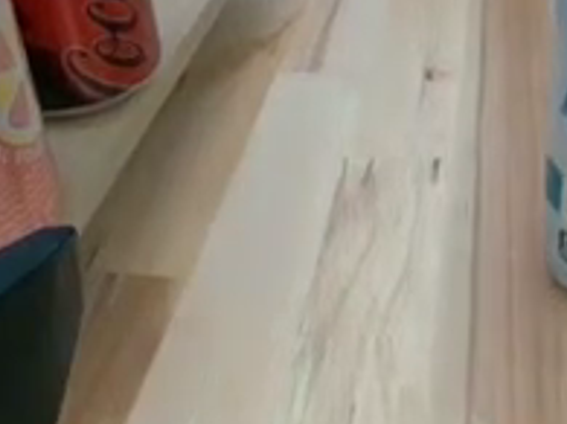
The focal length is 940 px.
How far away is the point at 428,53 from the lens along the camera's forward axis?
0.469 meters

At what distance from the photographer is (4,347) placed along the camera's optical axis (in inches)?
3.49

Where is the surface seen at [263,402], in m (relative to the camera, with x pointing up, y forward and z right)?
(-0.059, 0.304, -0.006)

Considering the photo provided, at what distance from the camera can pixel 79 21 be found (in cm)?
33.0

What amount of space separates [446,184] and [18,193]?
17.8 centimetres

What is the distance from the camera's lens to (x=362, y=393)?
0.989 feet

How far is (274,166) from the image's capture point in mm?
403

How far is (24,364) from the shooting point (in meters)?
0.093

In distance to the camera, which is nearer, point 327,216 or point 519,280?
point 519,280

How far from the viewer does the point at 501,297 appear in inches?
12.94

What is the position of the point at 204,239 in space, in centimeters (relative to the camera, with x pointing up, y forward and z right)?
(-1.0, 37.0, -3.0)

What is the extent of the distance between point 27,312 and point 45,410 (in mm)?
12

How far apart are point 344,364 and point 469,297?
52mm

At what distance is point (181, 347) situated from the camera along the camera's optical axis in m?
0.326

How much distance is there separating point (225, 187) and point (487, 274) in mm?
117

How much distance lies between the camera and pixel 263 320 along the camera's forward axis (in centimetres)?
33.2

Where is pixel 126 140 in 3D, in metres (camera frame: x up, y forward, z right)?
(0.026, 0.343, -0.057)

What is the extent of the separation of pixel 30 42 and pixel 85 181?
0.182ft

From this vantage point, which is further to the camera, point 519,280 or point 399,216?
point 399,216

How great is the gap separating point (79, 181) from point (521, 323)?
15.6 centimetres
